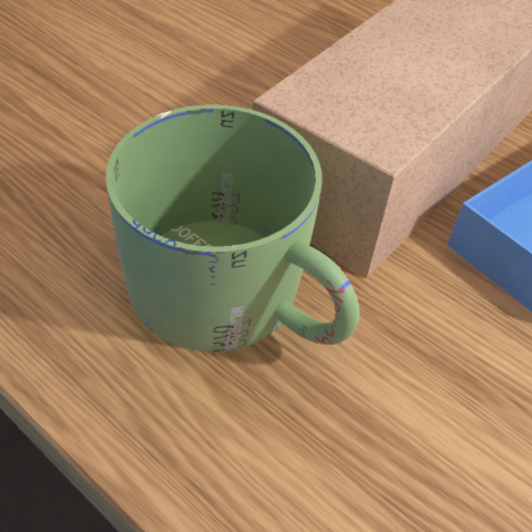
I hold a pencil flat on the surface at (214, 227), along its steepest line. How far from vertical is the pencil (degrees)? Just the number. 90
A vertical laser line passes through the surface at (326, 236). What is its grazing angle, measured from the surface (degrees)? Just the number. 0
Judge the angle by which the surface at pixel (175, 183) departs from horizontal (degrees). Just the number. 87
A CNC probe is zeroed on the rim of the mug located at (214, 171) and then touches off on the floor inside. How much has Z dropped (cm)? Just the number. 7.3
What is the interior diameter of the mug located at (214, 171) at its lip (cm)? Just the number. 8.8
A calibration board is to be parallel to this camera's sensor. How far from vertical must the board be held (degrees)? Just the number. 49
